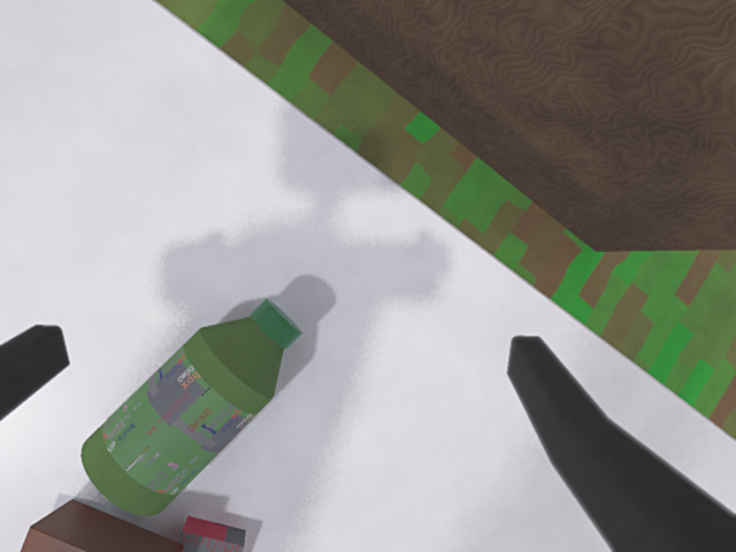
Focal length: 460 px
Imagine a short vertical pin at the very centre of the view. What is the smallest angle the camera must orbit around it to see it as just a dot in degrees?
12
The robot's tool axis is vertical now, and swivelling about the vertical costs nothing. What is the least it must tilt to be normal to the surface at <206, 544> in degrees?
1
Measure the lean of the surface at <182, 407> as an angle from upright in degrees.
77
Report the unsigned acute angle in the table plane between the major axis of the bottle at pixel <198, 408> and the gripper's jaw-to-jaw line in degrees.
46
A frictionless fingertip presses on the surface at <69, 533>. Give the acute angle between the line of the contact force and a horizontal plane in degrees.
0
